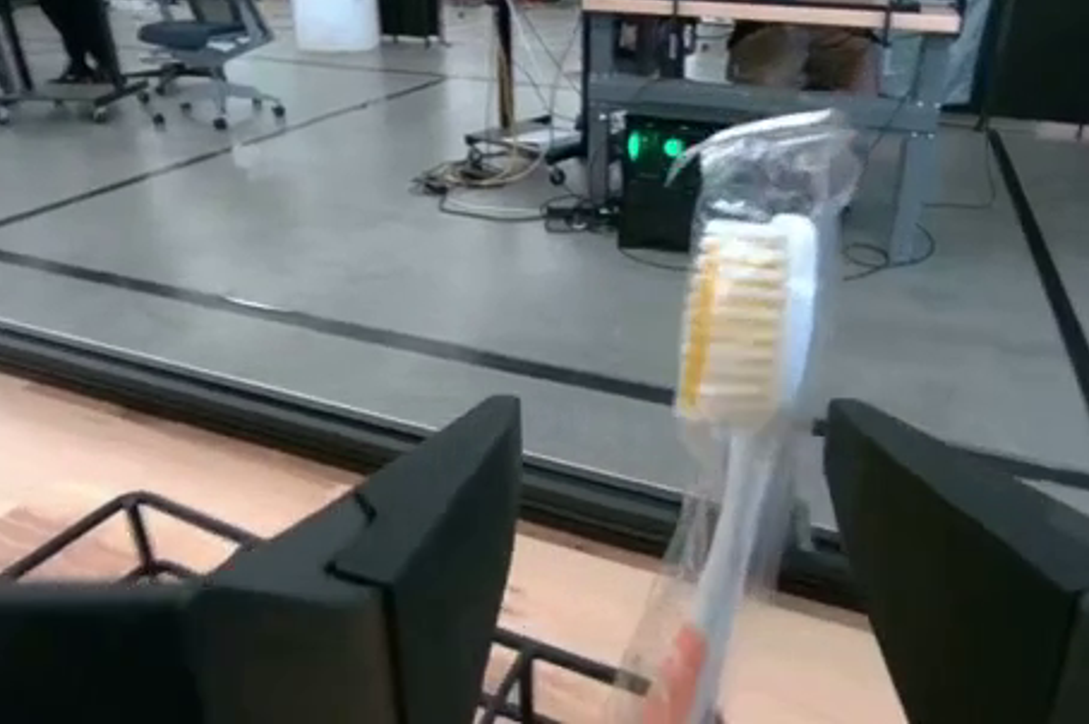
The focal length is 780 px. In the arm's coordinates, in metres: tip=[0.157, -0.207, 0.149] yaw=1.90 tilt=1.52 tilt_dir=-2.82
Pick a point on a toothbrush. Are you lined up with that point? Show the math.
Toothbrush: at (756, 257)
Going straight down, the gripper lands at: (665, 605)
Gap right in the picture ≈ 0.012 m
Gap up in the picture ≈ 0.010 m
Picture right, in the arm's axes = (cos(yaw), sin(yaw)) = (cos(1.90), sin(1.90)) = (-0.323, 0.946)
Picture up, in the arm's axes = (-sin(yaw), cos(yaw)) = (-0.946, -0.323)
Move = gap right · picture right + gap up · picture up = 0.012 · (-0.323, 0.946) + 0.010 · (-0.946, -0.323) = (-0.013, 0.008) m
New position = tip + move = (0.157, -0.207) + (-0.013, 0.008) = (0.144, -0.199) m
Distance to move = √((-0.013)² + 0.008²) = 0.015 m
Lined up (within 0.02 m)? 0.015 < 0.02, so yes
